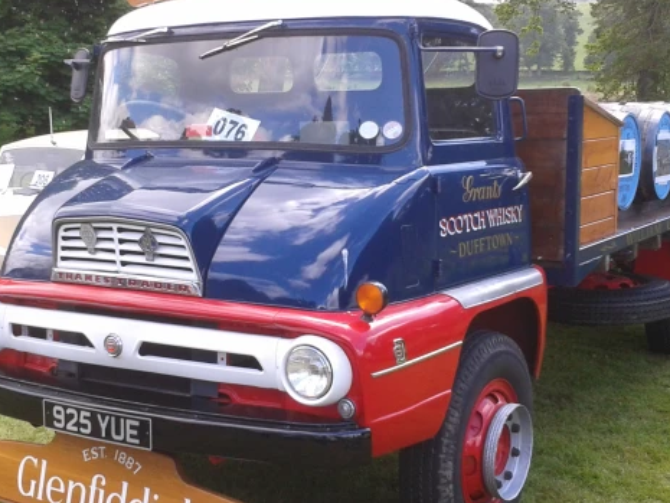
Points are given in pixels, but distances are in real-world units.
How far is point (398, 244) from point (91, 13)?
56.8 feet

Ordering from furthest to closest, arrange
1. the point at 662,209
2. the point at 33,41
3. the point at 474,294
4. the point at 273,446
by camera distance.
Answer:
the point at 33,41 > the point at 662,209 > the point at 474,294 > the point at 273,446

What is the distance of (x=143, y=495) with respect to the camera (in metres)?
3.58

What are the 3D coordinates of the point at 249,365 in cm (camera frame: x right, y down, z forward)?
(-29, 39, 330)

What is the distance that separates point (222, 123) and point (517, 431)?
1.89 meters

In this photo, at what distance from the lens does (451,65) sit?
13.8ft

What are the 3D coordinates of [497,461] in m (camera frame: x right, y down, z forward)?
(0.71, 0.92, 4.21)

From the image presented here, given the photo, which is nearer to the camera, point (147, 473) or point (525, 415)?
point (147, 473)

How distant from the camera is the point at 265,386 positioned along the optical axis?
3223mm

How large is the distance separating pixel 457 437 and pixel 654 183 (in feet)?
9.57

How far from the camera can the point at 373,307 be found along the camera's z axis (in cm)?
325

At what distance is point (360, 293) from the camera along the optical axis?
10.7 feet

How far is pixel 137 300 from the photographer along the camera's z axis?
3.46 m

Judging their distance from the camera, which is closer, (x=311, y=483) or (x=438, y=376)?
(x=438, y=376)

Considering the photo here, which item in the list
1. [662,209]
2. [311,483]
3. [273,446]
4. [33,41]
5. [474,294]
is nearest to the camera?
[273,446]

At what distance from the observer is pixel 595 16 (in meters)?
24.9

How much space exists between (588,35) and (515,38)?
2397 cm

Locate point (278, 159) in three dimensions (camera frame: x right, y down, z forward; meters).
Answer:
(-0.23, -0.38, 4.00)

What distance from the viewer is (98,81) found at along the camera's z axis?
4675 millimetres

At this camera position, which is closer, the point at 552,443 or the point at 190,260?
the point at 190,260

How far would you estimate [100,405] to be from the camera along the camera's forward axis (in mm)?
3468

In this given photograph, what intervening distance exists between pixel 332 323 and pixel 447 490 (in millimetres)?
1003

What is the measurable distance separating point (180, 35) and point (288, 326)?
5.81 feet
